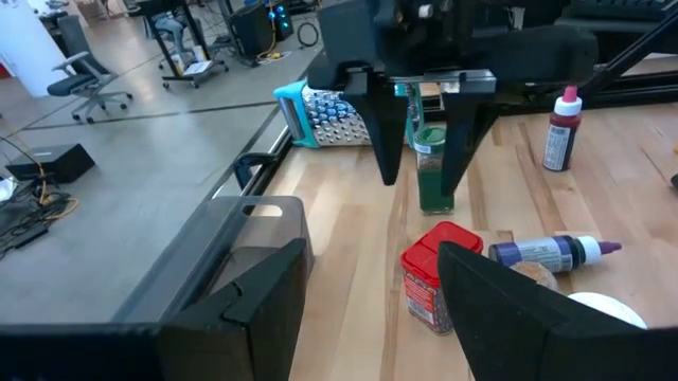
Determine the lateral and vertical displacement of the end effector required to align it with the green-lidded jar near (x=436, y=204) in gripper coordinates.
0.108 m to the right and 0.104 m down.
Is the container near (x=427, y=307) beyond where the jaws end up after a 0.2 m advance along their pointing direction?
No.
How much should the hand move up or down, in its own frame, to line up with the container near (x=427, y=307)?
0.143 m down.
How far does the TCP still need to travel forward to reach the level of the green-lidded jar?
Around 0.304 m.
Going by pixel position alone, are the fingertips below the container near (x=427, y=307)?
No.
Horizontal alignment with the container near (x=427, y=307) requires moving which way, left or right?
Right.
